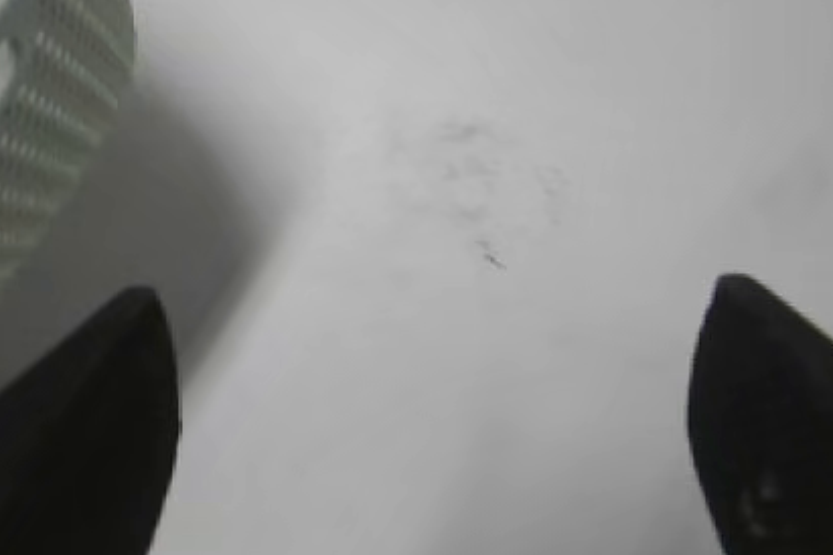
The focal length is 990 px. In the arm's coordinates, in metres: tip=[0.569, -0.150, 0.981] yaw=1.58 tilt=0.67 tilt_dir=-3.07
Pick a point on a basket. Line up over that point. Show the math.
Basket: at (37, 94)
Spot straight below the gripper: (456, 389)
Gap right in the picture ≈ -0.078 m
Gap up in the picture ≈ 0.056 m
Picture right, in the arm's axes = (cos(yaw), sin(yaw)) = (cos(1.58), sin(1.58)) = (-0.009, 1.000)
Picture up, in the arm's axes = (-sin(yaw), cos(yaw)) = (-1.000, -0.009)
Move = gap right × picture right + gap up × picture up = -0.078 × (-0.009, 1.000) + 0.056 × (-1.000, -0.009) = (-0.055, -0.079) m
Target = tip + move = (0.569, -0.150) + (-0.055, -0.079) = (0.514, -0.229) m
Length of the move = √((-0.055)² + (-0.079)²) = 0.096 m
Lined up already (within 0.02 m)? 0.096 ≥ 0.02, so no
